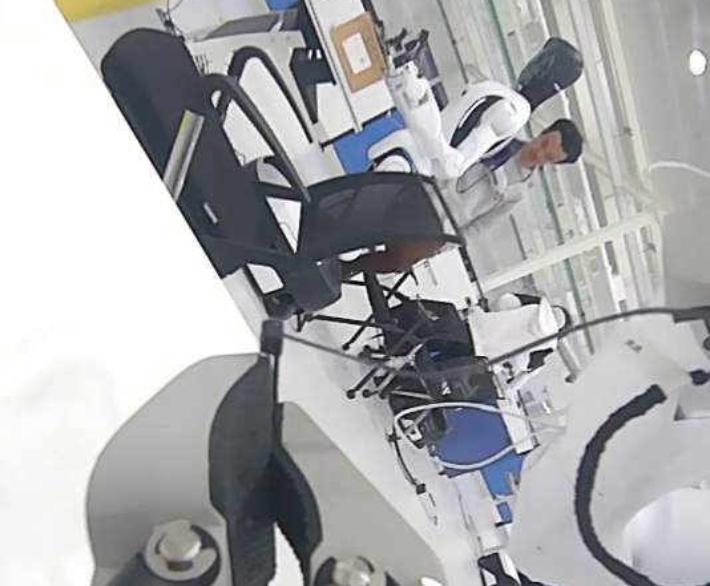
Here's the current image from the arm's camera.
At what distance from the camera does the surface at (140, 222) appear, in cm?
52.7 cm
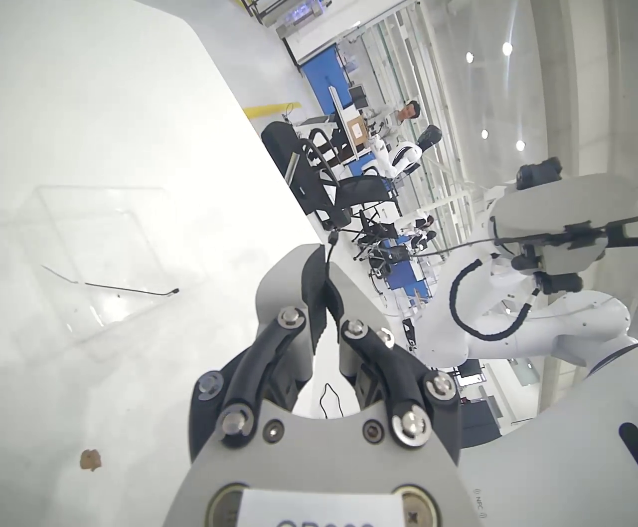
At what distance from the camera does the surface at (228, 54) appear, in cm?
213.9 cm
